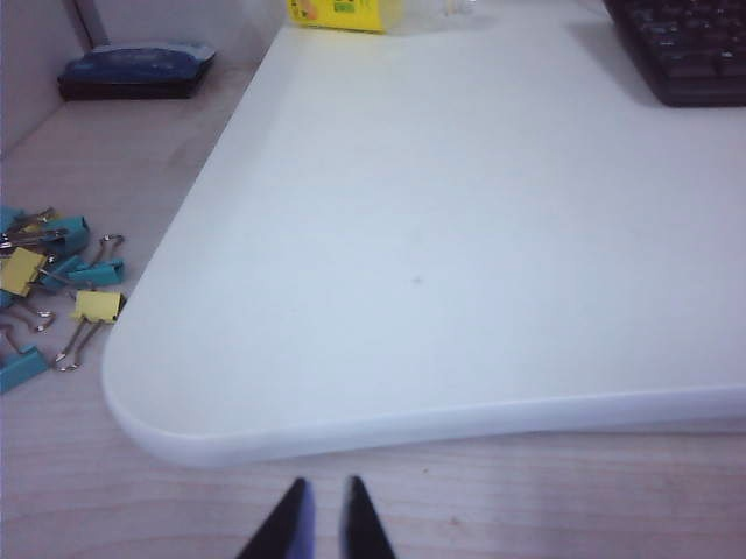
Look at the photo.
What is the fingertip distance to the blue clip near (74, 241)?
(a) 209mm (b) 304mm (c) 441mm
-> b
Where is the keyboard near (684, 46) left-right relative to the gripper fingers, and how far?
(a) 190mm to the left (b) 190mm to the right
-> b
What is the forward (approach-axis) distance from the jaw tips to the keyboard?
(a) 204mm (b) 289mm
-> b
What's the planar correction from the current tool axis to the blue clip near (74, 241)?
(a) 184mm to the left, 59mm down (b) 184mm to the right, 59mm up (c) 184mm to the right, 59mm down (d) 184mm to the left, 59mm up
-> a
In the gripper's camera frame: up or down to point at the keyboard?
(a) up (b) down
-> a
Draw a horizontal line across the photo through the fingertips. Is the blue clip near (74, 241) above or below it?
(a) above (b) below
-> a
